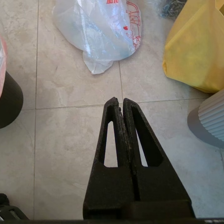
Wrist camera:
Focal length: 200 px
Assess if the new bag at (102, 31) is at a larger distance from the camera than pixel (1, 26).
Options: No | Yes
No
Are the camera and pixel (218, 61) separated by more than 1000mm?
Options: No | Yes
No
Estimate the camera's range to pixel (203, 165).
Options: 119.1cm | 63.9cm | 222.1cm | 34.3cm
63.9cm
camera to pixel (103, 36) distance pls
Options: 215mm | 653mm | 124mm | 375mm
653mm
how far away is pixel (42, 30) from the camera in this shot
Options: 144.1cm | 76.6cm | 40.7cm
76.6cm
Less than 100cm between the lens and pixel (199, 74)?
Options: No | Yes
Yes
